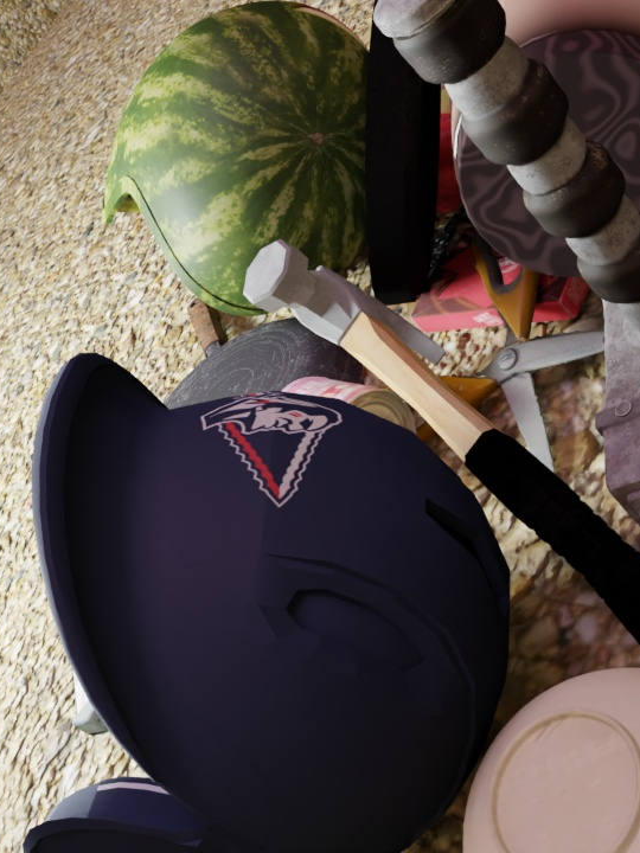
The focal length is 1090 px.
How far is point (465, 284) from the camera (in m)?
0.724
